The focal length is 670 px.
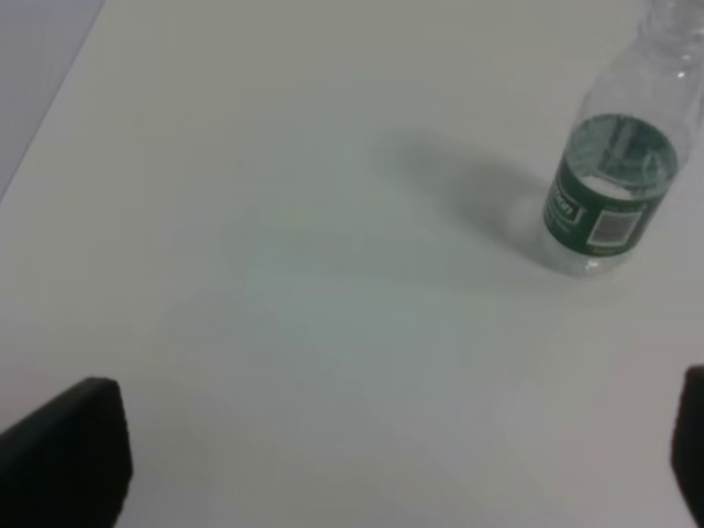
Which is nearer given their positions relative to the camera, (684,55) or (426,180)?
(684,55)

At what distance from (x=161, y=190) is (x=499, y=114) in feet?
0.877

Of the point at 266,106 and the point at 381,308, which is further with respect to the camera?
the point at 266,106

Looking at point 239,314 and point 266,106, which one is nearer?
point 239,314

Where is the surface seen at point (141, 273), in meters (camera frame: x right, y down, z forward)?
(-0.145, 0.004, 0.448)

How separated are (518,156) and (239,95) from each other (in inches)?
9.09

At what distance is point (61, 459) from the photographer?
105 mm

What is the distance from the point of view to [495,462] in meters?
0.365

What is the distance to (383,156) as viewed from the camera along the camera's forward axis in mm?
506

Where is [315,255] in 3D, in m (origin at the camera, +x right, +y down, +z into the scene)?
(-0.030, -0.008, 0.453)

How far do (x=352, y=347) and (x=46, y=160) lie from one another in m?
0.286

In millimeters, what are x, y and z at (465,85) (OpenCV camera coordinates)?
(88, -150, 551)

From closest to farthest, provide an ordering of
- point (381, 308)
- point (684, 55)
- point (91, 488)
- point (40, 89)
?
point (91, 488) → point (684, 55) → point (381, 308) → point (40, 89)

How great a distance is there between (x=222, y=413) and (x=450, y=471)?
133mm

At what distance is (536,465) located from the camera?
36.4cm

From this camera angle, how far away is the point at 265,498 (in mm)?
356

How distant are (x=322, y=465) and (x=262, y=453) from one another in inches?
1.36

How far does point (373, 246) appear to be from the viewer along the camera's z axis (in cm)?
45.7

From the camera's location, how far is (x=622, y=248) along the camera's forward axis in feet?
1.335

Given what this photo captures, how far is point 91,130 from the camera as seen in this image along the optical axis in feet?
1.741

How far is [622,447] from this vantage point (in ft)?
1.213

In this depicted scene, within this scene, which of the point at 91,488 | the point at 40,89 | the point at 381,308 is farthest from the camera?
the point at 40,89

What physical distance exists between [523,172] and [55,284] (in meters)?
0.335
